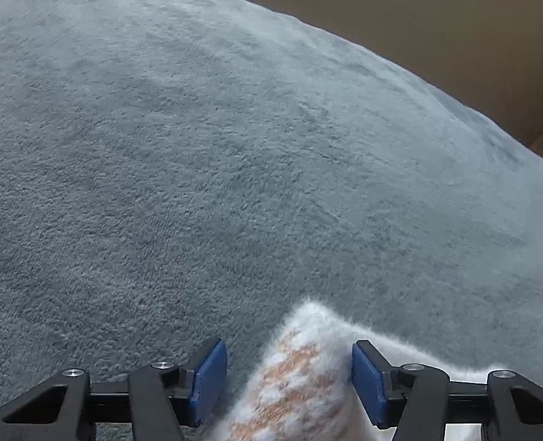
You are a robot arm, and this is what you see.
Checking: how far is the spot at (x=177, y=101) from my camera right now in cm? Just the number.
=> 26.8
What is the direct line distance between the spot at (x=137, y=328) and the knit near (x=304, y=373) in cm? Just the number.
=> 7.1
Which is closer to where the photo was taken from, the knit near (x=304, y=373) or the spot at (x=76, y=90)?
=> knit near (x=304, y=373)
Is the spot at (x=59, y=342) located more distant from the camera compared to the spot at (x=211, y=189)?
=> no
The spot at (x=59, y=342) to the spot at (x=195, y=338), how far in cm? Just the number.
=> 5.8
